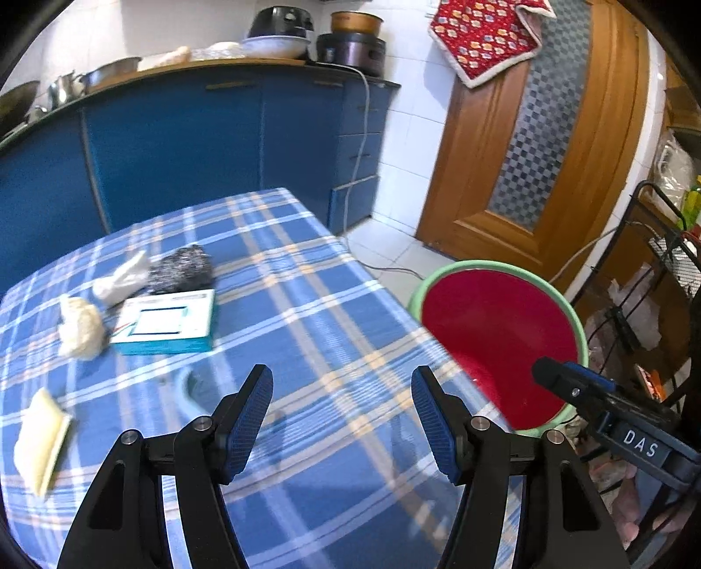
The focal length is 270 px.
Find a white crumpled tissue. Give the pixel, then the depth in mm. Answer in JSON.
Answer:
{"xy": [123, 280], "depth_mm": 193}

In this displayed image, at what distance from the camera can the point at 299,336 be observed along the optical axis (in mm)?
207

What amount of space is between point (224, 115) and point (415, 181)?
1005mm

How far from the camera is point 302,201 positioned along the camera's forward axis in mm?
962

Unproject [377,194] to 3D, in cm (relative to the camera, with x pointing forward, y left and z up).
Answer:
(141.2, -17.9, 57.8)

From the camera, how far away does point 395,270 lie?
1208 mm

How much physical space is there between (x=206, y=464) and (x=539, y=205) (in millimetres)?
1329

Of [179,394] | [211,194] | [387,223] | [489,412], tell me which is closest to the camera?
[179,394]

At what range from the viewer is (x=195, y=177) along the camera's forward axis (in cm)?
54.7

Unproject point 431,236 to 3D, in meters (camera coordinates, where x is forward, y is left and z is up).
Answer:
(1.304, -0.441, 0.320)

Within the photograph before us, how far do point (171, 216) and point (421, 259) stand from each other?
1164 mm

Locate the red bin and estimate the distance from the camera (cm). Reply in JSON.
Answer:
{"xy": [500, 342], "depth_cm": 41.0}

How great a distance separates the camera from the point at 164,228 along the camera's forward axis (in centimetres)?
29.9

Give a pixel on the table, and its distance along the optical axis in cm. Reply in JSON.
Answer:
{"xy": [307, 315], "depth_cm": 22.2}

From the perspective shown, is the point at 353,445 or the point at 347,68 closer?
the point at 353,445

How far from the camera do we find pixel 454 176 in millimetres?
1052

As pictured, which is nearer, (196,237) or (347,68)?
(196,237)

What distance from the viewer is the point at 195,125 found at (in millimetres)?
461

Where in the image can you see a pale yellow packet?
(40, 442)

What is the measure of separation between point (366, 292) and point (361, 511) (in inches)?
7.20

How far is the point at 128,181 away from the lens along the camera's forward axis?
0.398 metres

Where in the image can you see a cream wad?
[81,326]
